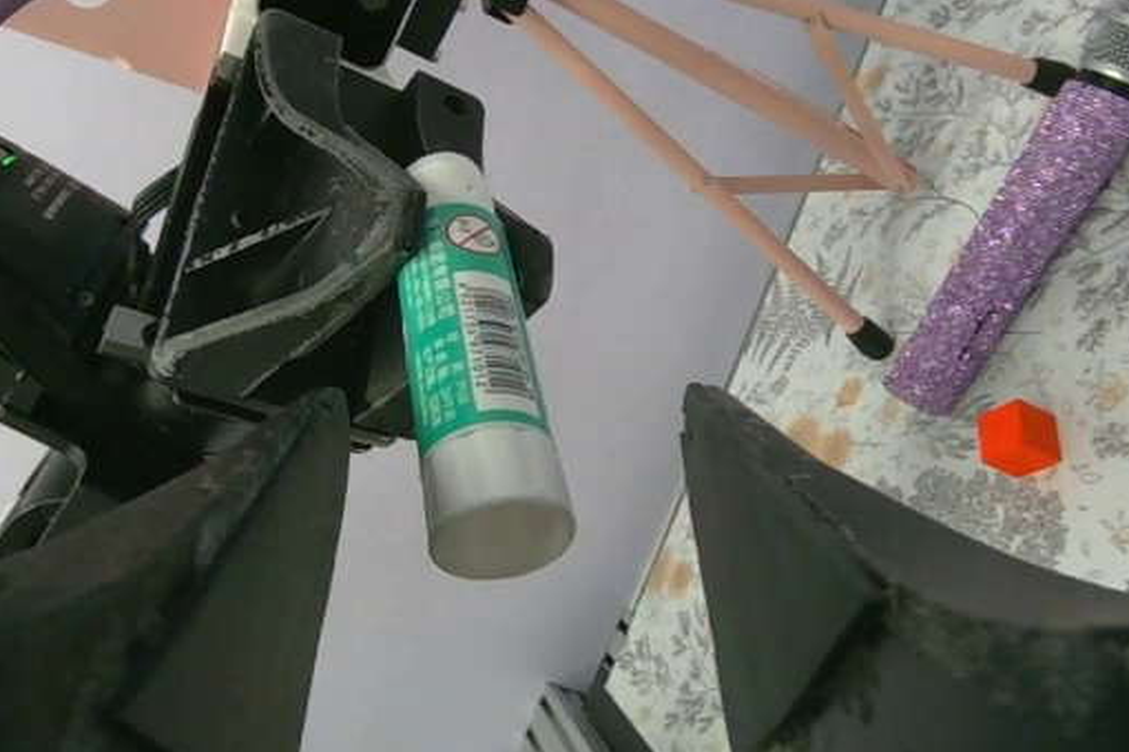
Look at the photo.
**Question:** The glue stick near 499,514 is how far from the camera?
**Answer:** 12.2 cm.

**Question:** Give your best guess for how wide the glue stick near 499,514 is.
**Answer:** 1.8 cm.

